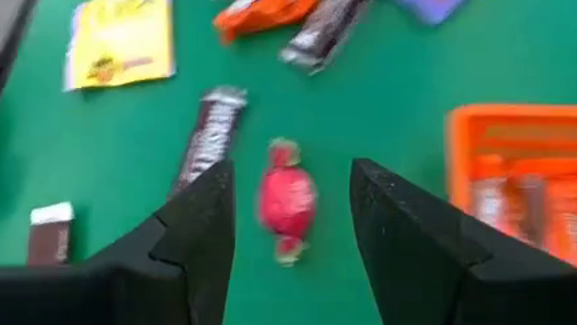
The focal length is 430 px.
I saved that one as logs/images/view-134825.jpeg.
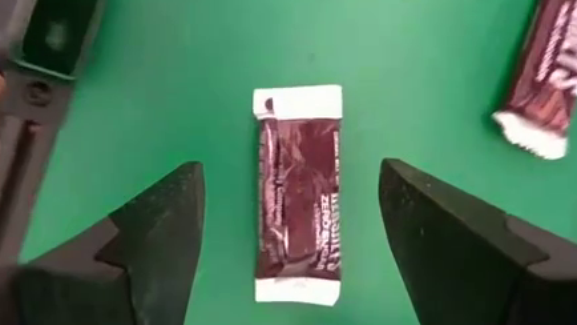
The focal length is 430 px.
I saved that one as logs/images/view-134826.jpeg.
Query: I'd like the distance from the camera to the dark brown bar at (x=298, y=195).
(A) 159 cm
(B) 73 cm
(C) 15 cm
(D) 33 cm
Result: C
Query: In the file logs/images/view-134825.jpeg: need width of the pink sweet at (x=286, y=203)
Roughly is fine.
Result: 3 cm
